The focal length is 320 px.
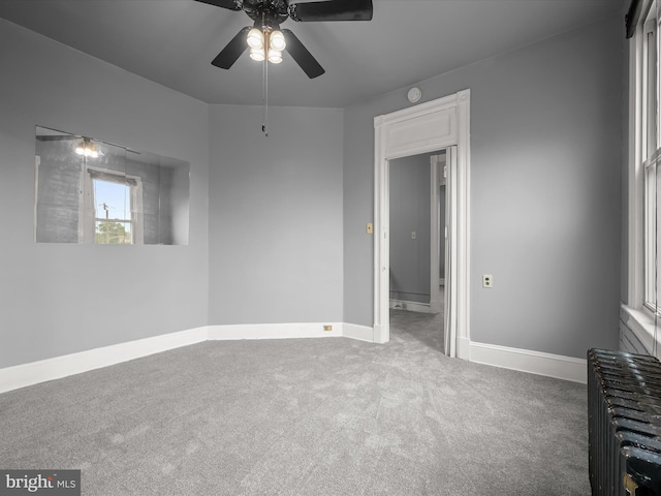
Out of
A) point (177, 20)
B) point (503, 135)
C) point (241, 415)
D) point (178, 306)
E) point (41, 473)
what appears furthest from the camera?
point (178, 306)

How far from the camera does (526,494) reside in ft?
4.52

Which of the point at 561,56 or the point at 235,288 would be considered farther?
the point at 235,288

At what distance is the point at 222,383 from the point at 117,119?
268 cm

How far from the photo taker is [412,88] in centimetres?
341

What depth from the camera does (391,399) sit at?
7.41ft

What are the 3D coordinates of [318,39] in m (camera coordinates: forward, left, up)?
(2.63, 0.10, 1.72)

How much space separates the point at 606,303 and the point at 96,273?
4.29 meters

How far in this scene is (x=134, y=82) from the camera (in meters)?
3.22

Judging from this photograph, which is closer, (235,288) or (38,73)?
(38,73)

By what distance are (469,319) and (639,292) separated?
50.9 inches

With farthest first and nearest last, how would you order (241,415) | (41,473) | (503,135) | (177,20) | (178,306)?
(178,306) > (503,135) > (177,20) > (241,415) > (41,473)

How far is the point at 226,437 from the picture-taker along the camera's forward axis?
70.3 inches

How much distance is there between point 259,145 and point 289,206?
33.0 inches

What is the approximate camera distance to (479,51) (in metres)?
2.84

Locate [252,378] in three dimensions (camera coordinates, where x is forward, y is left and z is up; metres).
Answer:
(2.62, 0.64, -1.07)

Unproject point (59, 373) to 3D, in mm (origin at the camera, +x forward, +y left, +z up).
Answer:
(2664, 2265, -1048)

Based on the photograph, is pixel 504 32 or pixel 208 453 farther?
pixel 504 32

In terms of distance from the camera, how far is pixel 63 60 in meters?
2.73

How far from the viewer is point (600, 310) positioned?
246 centimetres

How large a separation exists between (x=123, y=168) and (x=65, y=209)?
2.11ft

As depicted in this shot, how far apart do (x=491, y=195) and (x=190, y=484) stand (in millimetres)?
3053

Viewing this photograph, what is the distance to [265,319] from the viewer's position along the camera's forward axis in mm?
3908
